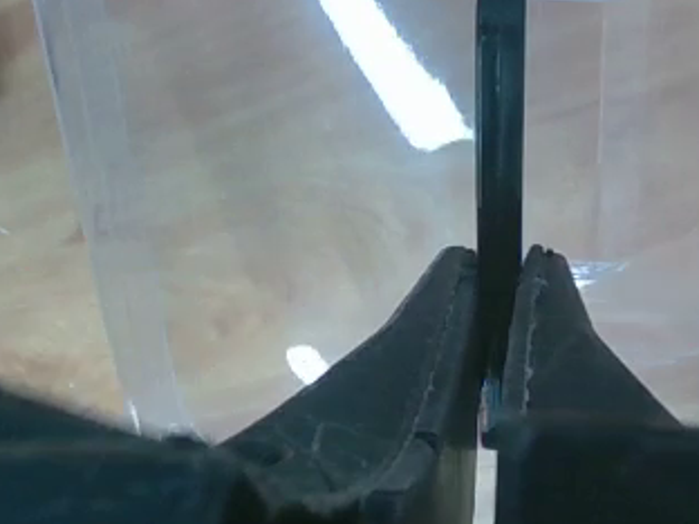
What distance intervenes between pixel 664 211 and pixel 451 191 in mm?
58

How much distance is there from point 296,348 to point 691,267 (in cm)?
12.3

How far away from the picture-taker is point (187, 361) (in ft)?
1.07

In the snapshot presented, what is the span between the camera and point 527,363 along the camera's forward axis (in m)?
0.10

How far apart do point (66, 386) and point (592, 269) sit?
190 millimetres

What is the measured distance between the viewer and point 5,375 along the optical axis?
361 mm

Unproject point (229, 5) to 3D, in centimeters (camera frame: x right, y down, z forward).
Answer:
(-3.3, -7.2, 27.2)

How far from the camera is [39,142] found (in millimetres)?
318

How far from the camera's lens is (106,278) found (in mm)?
327

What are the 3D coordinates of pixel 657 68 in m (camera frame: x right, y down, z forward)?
(0.076, -0.048, 0.227)

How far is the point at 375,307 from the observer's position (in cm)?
28.8

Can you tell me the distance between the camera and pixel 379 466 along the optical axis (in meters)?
0.07

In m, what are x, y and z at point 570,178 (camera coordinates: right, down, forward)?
(0.058, -0.022, 0.247)

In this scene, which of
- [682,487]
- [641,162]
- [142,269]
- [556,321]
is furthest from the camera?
[142,269]

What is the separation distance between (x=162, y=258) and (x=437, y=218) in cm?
9.4

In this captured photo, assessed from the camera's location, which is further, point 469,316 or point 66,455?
point 469,316

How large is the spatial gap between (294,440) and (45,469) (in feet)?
0.15

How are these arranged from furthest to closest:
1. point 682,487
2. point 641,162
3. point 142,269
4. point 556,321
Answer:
point 142,269, point 641,162, point 556,321, point 682,487

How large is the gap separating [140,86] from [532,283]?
0.20 meters

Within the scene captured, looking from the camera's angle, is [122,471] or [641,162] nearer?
[122,471]

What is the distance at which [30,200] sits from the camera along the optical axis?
328 millimetres

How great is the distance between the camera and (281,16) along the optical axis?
26.7 centimetres

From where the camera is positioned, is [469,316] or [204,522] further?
[469,316]
